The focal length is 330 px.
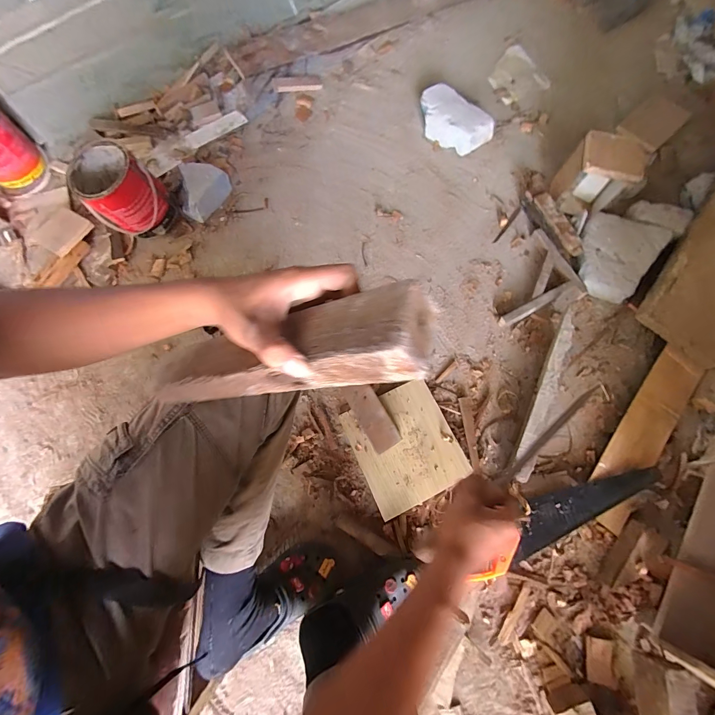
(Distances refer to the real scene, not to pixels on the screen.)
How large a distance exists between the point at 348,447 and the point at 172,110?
42.31 inches

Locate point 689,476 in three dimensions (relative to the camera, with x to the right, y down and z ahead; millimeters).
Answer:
(691, 248, 683)

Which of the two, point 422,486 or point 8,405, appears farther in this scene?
point 8,405

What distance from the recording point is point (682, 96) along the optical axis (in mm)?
994

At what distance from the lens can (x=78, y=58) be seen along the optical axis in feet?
2.850

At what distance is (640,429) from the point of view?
70.1cm

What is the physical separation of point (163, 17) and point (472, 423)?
1.386m

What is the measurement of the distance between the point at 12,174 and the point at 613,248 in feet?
5.099

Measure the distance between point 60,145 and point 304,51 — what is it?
74.6 centimetres

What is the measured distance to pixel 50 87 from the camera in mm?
877

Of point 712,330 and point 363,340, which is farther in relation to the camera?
point 712,330

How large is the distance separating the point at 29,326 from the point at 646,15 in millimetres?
1891

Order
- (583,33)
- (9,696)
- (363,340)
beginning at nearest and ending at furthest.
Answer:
(363,340), (9,696), (583,33)

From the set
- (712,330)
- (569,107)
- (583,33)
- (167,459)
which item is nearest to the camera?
(167,459)

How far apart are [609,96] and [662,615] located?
4.358 feet

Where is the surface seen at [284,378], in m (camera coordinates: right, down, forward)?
(-0.062, 0.018, 0.277)

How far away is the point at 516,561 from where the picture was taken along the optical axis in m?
0.615

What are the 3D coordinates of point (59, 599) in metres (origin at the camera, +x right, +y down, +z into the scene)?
(-0.291, 0.236, 0.320)

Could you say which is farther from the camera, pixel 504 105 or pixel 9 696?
pixel 504 105

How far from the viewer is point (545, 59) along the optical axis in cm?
104.5

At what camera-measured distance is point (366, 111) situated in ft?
3.243

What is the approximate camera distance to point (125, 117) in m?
0.914

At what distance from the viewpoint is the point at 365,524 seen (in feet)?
2.153
